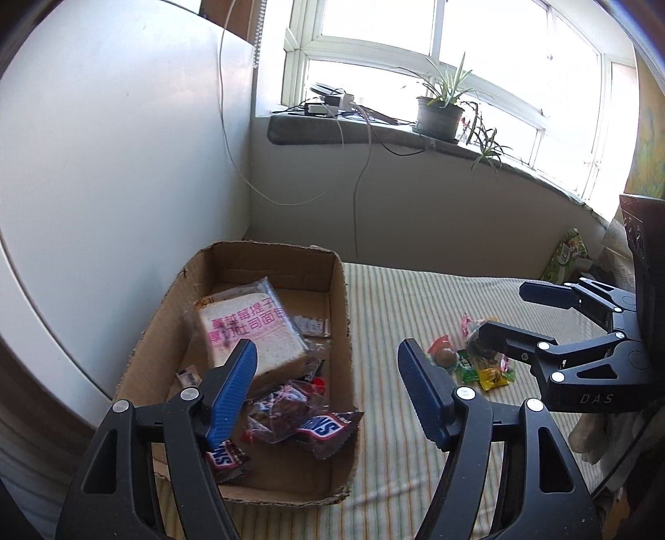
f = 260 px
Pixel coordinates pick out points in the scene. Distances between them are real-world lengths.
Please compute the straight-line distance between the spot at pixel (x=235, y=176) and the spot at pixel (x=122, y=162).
37.1 centimetres
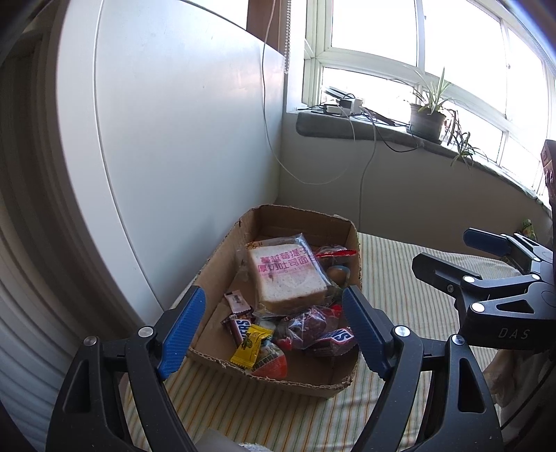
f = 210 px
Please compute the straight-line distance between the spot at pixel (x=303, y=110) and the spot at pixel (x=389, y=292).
66.9 centimetres
